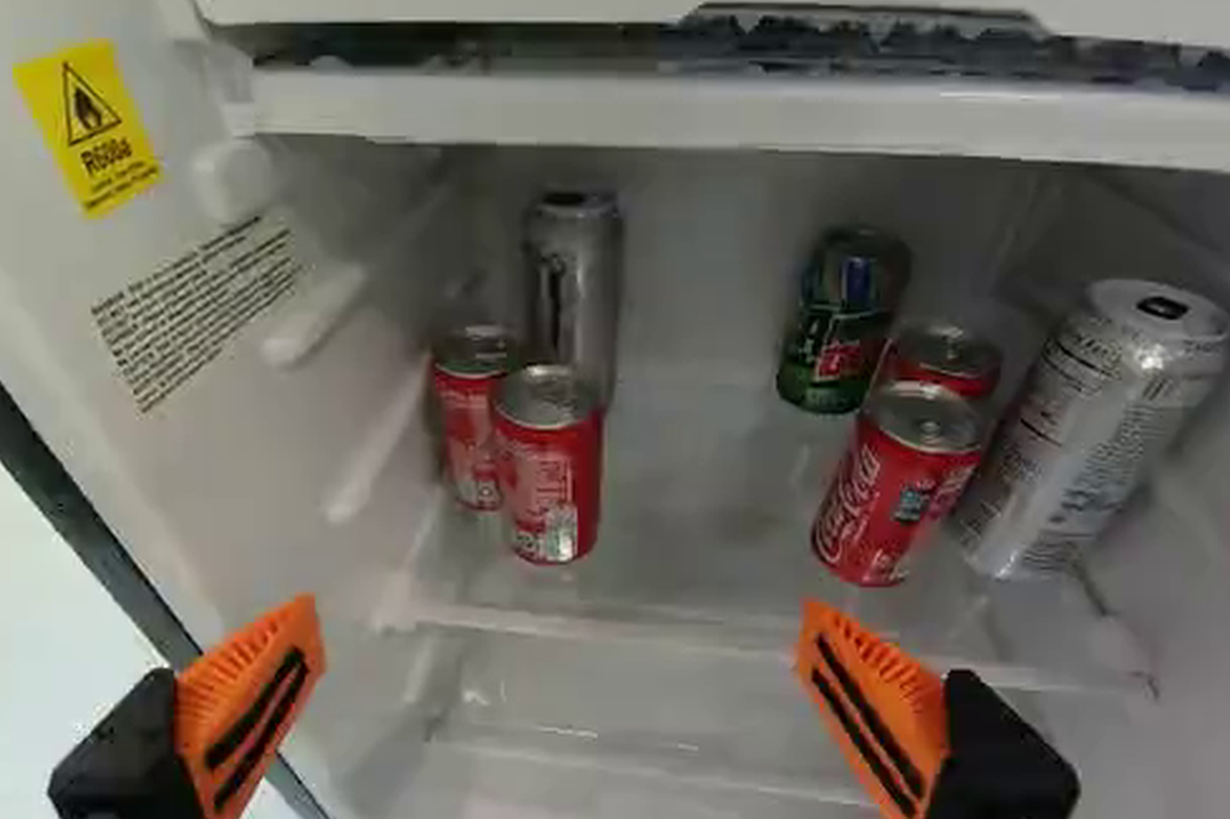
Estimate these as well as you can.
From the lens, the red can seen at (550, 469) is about 30.7 cm away.
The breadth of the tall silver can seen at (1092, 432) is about 6.6 cm.
